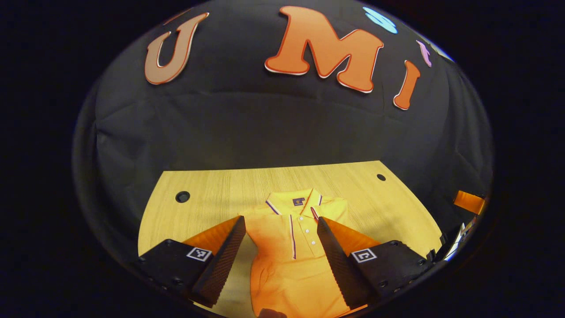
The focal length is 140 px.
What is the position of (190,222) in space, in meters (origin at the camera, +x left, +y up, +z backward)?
(0.266, -0.200, -0.311)

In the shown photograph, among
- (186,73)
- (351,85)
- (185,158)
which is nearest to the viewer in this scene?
(186,73)

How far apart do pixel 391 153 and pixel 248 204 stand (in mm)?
875

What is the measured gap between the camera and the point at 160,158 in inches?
15.92

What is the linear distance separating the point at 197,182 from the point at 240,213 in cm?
22.5

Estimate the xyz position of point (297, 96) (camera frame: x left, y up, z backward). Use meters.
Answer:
(-0.044, 0.214, -0.365)

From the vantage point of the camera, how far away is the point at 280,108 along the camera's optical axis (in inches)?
15.21

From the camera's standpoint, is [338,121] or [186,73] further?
[338,121]

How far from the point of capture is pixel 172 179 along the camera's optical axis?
1.424 feet

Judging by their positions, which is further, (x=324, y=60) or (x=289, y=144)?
(x=289, y=144)

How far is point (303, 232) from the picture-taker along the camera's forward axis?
0.340m

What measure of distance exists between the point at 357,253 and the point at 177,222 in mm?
450

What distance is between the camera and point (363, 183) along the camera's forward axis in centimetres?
53.9

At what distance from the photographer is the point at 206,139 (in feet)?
1.349

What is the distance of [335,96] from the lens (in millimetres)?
379

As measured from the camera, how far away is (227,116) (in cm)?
36.9

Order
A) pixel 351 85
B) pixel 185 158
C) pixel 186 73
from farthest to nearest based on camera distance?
pixel 185 158
pixel 351 85
pixel 186 73

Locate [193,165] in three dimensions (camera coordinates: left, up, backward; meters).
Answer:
(0.352, -0.014, -0.477)

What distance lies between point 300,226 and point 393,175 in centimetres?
64.7

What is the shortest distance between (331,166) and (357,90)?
0.393 meters

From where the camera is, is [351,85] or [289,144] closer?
[351,85]

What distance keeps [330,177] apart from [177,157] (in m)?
0.620

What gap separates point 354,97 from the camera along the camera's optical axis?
15.19 inches
